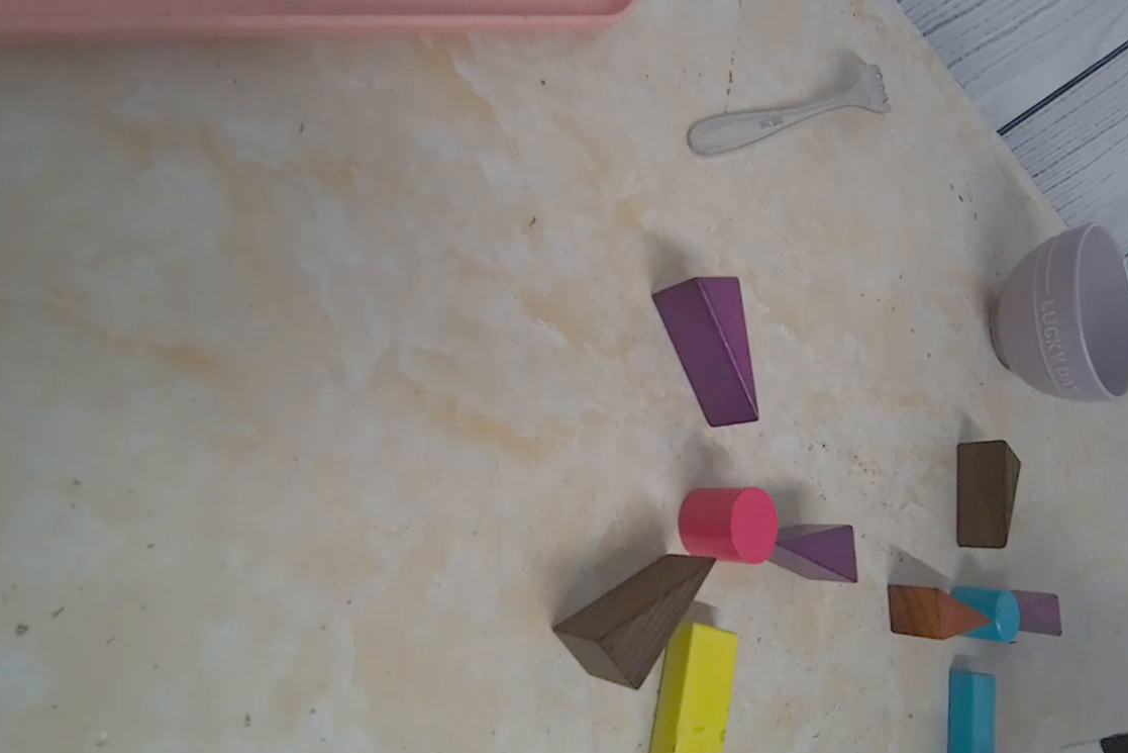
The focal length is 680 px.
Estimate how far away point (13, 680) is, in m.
0.164
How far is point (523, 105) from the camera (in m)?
0.268
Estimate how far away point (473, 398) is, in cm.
24.4
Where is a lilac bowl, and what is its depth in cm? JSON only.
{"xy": [1064, 310], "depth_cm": 43.2}
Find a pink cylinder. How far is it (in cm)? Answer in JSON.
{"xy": [728, 521], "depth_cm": 27.5}
